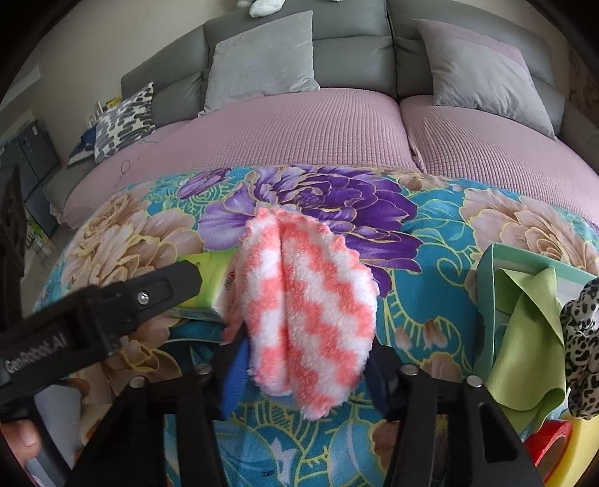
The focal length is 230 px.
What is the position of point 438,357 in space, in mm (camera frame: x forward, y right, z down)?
(105, 75, 52)

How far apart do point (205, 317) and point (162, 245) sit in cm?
11.9

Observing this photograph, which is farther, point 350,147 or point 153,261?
point 350,147

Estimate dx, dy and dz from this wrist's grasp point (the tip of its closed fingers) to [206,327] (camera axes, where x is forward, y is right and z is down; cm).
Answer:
(1.1, -6.6, 0.6)

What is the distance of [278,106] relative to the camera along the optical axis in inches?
16.52

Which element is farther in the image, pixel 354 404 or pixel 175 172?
pixel 175 172

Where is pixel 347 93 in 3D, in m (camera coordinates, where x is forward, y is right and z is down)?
(0.474, 0.116, -0.449)

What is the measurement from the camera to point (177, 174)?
315 mm

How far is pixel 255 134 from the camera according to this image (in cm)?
33.9

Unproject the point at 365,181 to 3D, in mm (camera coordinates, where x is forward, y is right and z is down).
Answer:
(205, 59, -80)

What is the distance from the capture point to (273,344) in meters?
0.095

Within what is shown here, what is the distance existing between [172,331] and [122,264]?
13.0cm

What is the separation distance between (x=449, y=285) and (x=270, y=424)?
136mm

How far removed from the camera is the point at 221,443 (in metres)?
0.093

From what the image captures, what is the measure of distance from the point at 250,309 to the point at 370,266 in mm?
85

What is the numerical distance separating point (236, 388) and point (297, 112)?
0.451 metres

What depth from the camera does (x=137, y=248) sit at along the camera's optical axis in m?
0.207

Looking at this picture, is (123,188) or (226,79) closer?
(123,188)

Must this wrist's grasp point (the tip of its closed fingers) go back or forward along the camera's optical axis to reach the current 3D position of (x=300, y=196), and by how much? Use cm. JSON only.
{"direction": "forward", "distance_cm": 7.5}

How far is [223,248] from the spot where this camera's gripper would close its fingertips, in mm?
98

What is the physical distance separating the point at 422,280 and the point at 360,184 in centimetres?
11.2

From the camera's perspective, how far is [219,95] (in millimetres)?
530

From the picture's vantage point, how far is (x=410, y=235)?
15.6 cm

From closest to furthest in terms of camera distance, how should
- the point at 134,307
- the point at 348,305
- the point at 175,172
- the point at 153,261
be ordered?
the point at 134,307 → the point at 348,305 → the point at 153,261 → the point at 175,172

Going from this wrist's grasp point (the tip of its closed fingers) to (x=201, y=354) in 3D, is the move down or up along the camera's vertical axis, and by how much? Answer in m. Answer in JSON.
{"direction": "down", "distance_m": 0.021}

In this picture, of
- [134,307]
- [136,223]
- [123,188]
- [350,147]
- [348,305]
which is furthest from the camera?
[123,188]

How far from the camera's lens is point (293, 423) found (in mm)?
99
